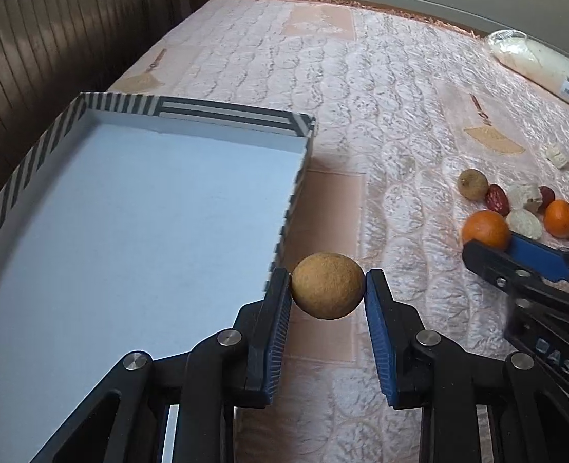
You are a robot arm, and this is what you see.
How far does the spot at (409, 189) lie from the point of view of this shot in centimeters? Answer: 22.2 centimeters
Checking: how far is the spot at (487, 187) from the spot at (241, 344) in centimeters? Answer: 21.7 centimeters
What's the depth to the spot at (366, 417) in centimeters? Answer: 14.1 centimeters
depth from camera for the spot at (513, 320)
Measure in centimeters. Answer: 9.8 centimeters
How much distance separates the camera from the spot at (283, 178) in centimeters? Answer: 22.3 centimeters
